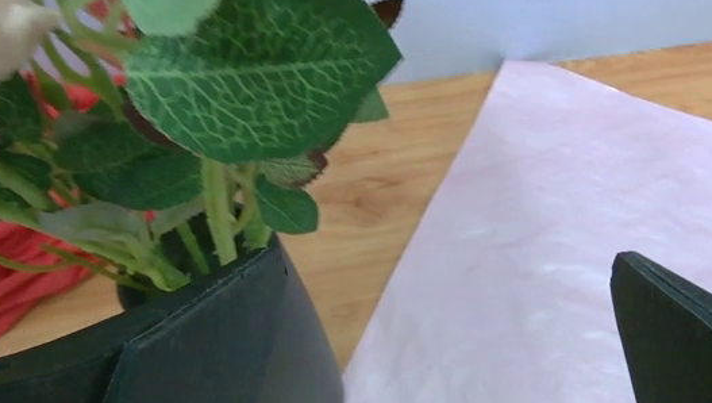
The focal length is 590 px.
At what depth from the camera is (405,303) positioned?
19.06 inches

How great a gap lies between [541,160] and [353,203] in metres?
0.194

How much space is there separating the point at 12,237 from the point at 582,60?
587 mm

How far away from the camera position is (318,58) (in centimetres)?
9.4

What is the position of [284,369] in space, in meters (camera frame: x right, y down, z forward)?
(-0.036, 0.087, 0.314)

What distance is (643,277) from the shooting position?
0.115 metres

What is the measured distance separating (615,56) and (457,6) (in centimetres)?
22.6

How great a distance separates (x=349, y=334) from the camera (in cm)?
47.4

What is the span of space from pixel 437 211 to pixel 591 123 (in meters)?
0.207

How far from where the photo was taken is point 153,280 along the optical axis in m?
0.238

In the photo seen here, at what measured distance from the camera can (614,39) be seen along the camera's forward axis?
651 millimetres

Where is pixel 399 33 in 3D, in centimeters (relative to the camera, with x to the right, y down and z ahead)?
(4.5, -17.4, 59.8)

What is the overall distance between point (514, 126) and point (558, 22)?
0.136m

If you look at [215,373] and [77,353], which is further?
[215,373]

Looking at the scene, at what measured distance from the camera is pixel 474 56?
63.8cm

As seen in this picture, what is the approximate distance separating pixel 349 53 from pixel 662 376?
0.274ft

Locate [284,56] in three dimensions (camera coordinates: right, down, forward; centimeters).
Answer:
(-1.1, -2.3, 9.3)

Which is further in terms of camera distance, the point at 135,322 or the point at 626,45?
the point at 626,45

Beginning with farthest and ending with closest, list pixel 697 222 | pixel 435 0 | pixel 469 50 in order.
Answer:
1. pixel 469 50
2. pixel 435 0
3. pixel 697 222

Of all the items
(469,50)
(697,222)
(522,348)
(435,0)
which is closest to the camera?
(522,348)

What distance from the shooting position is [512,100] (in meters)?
0.616

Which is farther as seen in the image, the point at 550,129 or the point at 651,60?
the point at 651,60

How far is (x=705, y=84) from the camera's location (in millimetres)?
629
